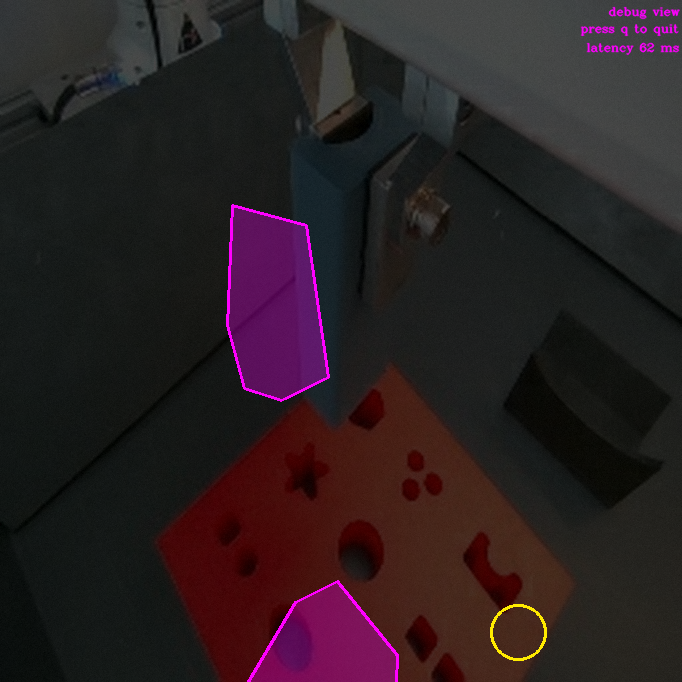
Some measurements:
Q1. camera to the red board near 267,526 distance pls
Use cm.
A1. 33

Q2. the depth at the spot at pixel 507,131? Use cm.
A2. 58

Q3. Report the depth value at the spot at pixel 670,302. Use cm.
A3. 50

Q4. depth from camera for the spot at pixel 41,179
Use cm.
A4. 36

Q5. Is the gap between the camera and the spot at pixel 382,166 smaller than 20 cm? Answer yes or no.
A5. yes

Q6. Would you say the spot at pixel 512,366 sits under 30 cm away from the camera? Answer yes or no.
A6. no

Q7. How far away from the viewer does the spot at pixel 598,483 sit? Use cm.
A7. 39

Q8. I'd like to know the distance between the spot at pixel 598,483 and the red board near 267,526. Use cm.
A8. 31

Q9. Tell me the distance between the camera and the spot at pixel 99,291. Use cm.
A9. 39

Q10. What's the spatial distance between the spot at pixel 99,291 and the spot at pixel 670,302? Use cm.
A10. 63

